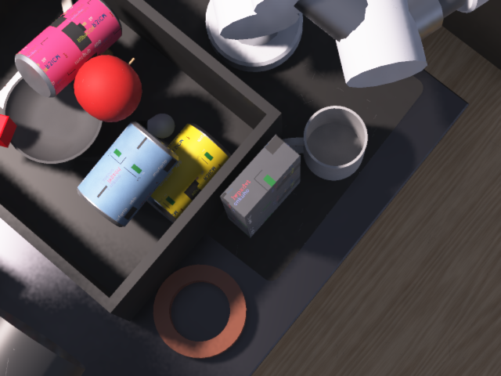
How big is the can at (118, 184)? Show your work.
True size ≈ 11.0 cm
Edge pixels: (97, 211), (156, 139)
Size in the image = sqrt((156 - 97)^2 + (211 - 139)^2) = 93 px
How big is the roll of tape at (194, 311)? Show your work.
True size ≈ 11.5 cm
Edge pixels: (153, 311), (246, 311)
Size in the image = 246 - 153 = 93 px
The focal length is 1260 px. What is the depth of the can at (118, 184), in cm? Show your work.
Depth = focal length * true size / size in the image = 1260 * 11.0 / 93 = 149.0 cm
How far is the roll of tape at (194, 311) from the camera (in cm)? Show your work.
Depth = focal length * true size / size in the image = 1260 * 11.5 / 93 = 155.8 cm
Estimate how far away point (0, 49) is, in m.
1.646
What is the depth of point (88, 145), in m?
1.513
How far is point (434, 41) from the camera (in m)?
2.596
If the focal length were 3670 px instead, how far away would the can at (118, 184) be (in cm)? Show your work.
Depth = focal length * true size / size in the image = 3670 * 11.0 / 93 = 434.1 cm
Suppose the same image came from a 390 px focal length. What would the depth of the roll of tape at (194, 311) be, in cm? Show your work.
Depth = focal length * true size / size in the image = 390 * 11.5 / 93 = 48.2 cm
